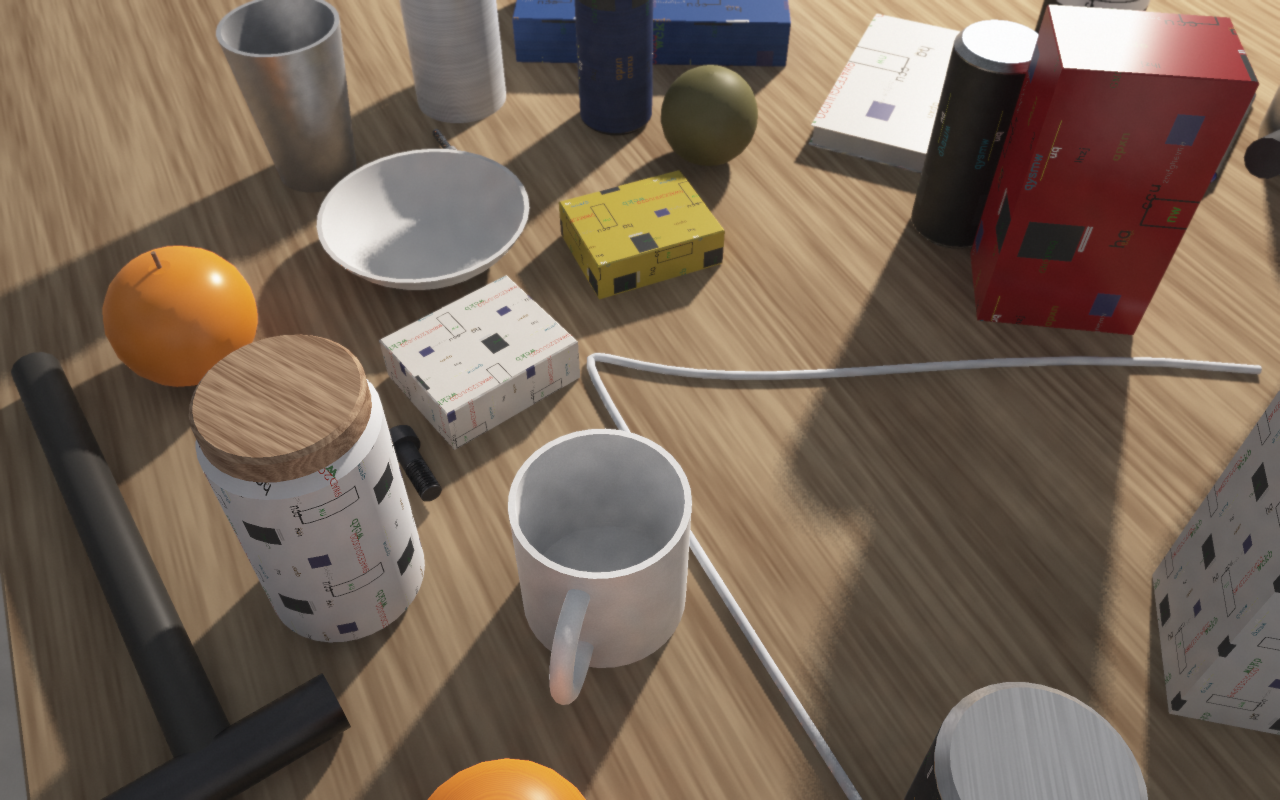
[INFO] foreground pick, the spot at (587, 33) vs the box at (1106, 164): the box at (1106, 164)
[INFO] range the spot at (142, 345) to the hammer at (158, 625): 159 millimeters
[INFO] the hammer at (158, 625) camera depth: 474 millimeters
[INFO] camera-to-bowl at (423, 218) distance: 695 millimeters
